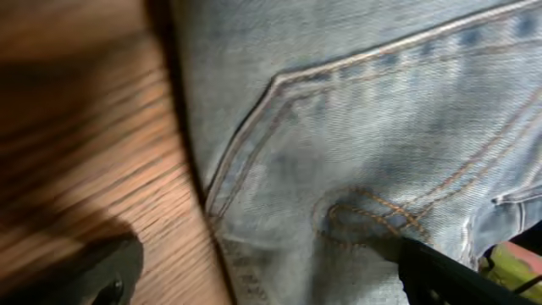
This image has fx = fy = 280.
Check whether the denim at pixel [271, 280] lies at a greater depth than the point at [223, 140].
yep
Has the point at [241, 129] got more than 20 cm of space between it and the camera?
nope
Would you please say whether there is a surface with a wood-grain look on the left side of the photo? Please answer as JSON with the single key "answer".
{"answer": "yes"}
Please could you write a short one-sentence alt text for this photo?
A close-up wrist-camera view of faded blue fabric with stitched seams lying beside a brown wood-grain surface.
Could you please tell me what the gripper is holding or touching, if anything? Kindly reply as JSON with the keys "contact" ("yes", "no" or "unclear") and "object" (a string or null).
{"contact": "unclear", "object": null}
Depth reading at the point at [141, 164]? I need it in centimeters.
I'd estimate 9 cm.
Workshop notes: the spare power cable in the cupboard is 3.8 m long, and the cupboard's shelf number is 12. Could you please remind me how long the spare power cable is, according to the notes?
3.8 m long
